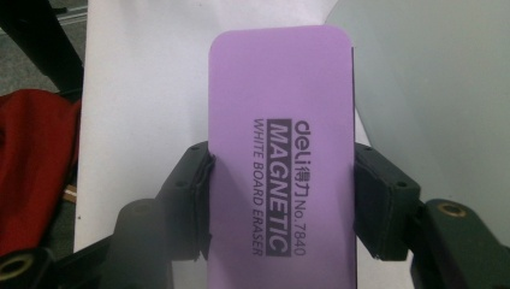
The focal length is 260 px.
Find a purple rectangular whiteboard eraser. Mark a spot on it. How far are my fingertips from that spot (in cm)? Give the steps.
Where the fingertips would meet: at (275, 164), depth ≈ 11.2 cm
Purple rectangular whiteboard eraser: at (282, 106), depth ≈ 8.8 cm
Ahead = object depth - fingertip depth = 8.8 - 11.2 = -2.4 cm
Right of the fingertips ≈ 0.0 cm
Down from the fingertips ≈ -2.1 cm
Straight-line distance = sqrt(ahead^2 + right^2 + down^2) = sqrt((-2.4)^2 + 0.0^2 + (-2.1)^2) = 3.2 cm
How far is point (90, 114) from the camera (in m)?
0.179
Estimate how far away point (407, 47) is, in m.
0.140
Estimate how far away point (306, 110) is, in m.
0.087
